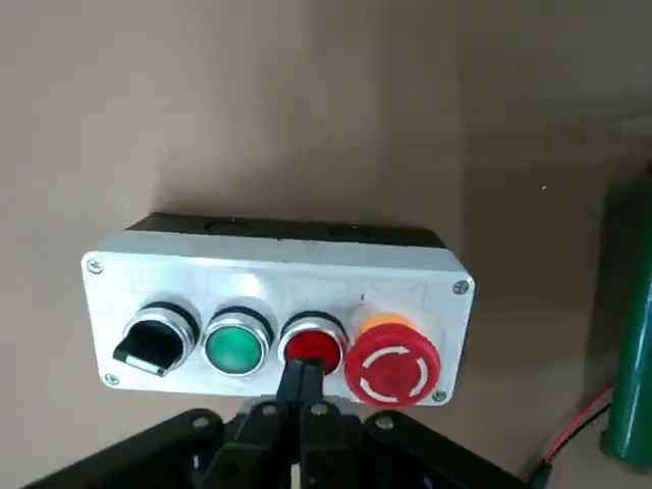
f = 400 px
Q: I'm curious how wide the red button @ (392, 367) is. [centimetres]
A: Just about 3.7cm.
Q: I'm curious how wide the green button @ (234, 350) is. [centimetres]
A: Just about 2.3cm.
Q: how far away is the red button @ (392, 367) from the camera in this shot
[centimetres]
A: It's 15.6cm away.
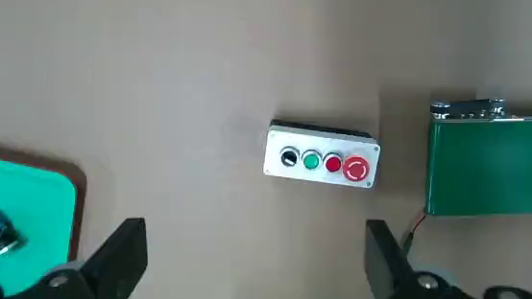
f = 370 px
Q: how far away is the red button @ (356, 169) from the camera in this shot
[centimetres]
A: It's 54.4cm away.
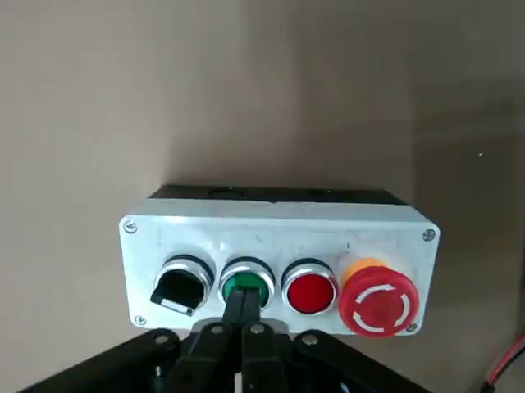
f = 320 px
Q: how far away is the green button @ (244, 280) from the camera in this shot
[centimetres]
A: It's 16.2cm away.
